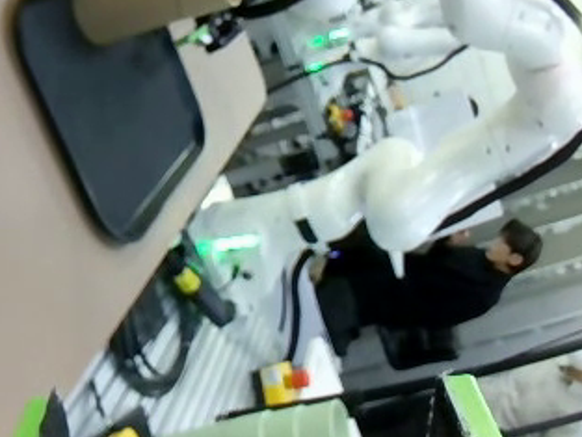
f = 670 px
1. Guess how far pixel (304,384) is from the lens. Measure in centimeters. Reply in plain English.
Along the camera's viewing axis, pixel (304,384) is 126.0 centimeters out.
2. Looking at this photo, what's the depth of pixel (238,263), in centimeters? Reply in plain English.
Along the camera's viewing axis, pixel (238,263) is 118.4 centimeters out.
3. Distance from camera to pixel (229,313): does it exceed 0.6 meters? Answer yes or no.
yes
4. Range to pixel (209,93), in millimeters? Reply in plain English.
From the viewpoint of this photo, pixel (209,93) is 964 millimeters away.
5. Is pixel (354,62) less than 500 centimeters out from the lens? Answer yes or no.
yes
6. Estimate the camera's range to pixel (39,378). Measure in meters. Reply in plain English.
The camera is separated from pixel (39,378) by 0.479 meters.
